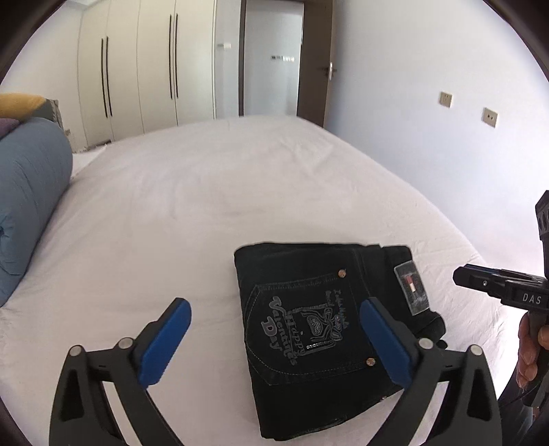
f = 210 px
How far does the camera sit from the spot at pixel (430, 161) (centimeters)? 107.2
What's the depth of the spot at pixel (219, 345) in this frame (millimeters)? 213
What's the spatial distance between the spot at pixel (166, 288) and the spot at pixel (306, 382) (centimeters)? 22.1
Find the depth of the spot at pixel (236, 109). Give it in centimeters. 254.5
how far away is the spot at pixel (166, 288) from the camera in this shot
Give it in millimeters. 270
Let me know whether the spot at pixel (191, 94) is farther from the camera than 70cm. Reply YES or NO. YES
